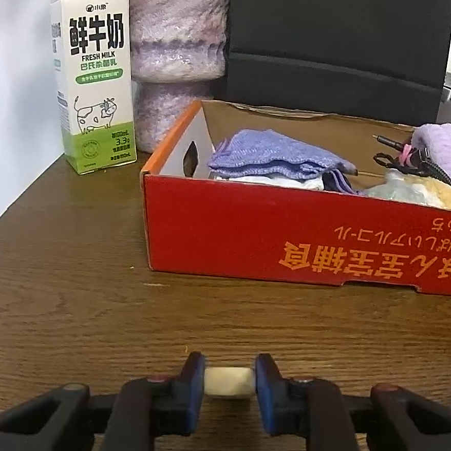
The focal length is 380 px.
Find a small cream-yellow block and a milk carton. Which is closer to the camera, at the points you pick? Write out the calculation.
Small cream-yellow block: at (228, 381), depth ~ 14.2 cm
Milk carton: at (94, 95), depth ~ 34.9 cm
Depths: 14.2 < 34.9
Closer: small cream-yellow block
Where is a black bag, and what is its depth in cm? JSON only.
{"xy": [341, 18], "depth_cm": 33.9}
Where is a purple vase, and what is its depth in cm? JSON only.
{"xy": [177, 49], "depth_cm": 35.3}
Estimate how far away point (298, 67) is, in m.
0.374
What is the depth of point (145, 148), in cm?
43.9
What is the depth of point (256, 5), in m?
0.339
